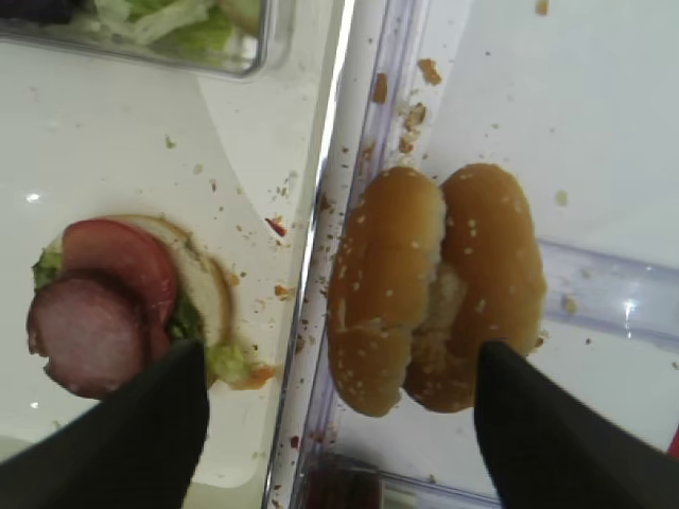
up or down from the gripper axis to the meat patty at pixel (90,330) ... Down.
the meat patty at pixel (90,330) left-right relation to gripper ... Left.
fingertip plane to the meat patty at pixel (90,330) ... 3.4 inches.
